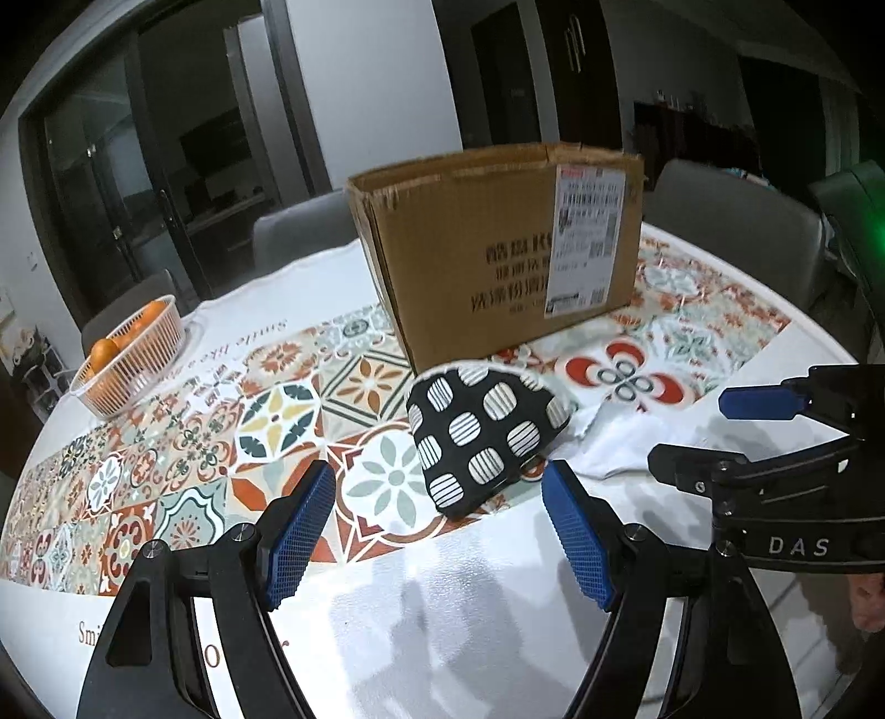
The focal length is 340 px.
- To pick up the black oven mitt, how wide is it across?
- 82 millimeters
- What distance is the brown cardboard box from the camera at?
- 204 millimeters
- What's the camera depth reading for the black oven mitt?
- 180 millimeters
